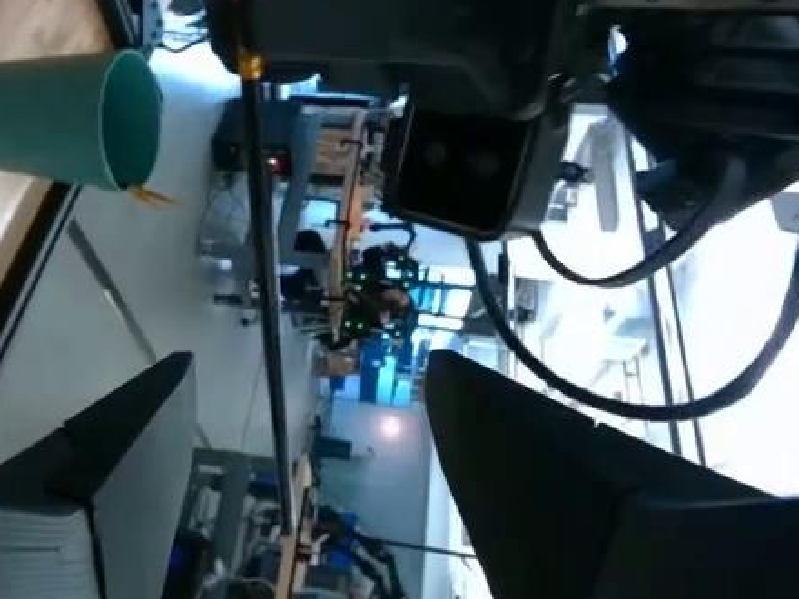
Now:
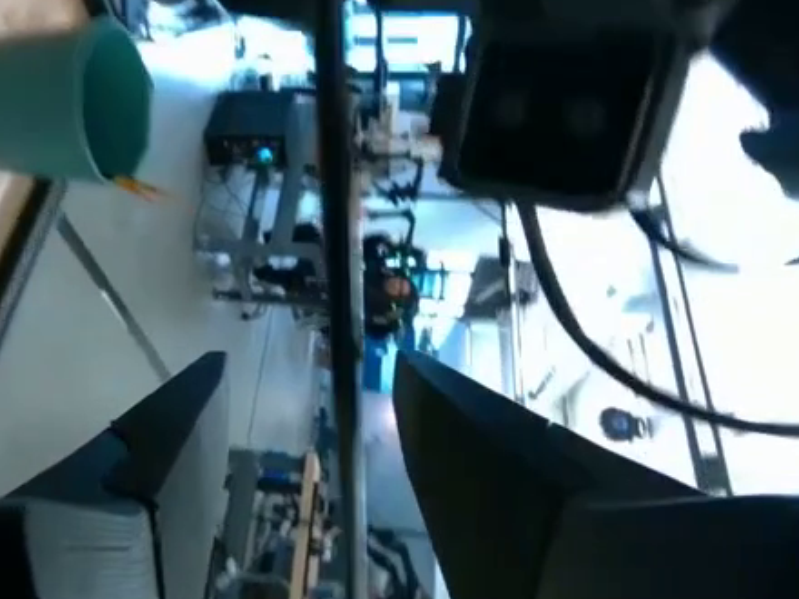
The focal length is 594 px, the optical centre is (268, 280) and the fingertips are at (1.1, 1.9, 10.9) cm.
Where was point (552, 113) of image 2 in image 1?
[464, 160]
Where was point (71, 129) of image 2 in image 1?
[91, 142]
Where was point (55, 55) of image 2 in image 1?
[79, 79]
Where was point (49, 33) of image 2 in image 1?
[74, 57]
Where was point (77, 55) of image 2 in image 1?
[99, 81]
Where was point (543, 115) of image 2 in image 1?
[457, 161]
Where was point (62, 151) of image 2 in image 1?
[82, 160]
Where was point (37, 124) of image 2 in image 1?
[60, 135]
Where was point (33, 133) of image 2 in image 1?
[57, 142]
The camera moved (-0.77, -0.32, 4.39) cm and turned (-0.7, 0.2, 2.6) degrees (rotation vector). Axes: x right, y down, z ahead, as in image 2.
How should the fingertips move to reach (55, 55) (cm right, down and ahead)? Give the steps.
Match in image 1: (79, 79)
Lens distortion: small
With the camera's turn undone = (79, 79) rotated by (0.7, -0.2, -2.6) degrees = (67, 80)
Parallax in y = 80 - 55 = 25 px
Pixels from centre = 80 - 280 = -200 px
Depth = (focal length * move down - pixels from centre * move ahead) / parallax = (594 * (-0.32) - (-200) * 4.39) / 25 = (-190.08 - (-878)) / 25 = 687.92 / 25 = 27.5 cm
Right of the camera: about -10.0 cm
Down from the camera: about -10.5 cm
Offset = (right, down, depth) - fingertips = (-10.0, -10.5, 27.5) - (1.1, 1.9, 10.9) = (-11.1, -12.4, 16.6) cm
Between the fingers? no
